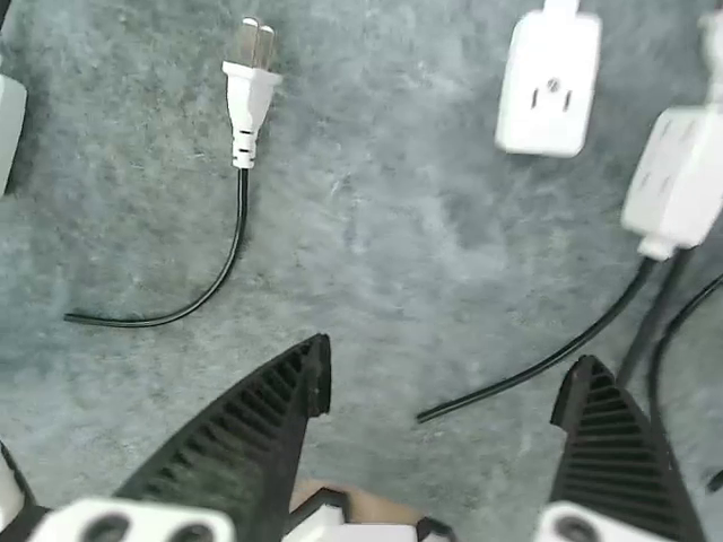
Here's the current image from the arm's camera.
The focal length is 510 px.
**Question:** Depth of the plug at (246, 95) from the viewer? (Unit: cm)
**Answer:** The camera is 19 centimeters from the plug at (246, 95).

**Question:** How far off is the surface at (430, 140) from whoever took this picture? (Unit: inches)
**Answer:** 8 inches from the camera.

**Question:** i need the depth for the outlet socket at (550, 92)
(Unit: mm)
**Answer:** About 186 millimeters from the camera.

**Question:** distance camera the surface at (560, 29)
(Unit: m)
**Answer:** It's 0.18 meters away.

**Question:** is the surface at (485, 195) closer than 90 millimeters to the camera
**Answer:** No.

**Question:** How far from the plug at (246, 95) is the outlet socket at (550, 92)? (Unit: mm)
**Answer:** That's roughly 111 millimeters.

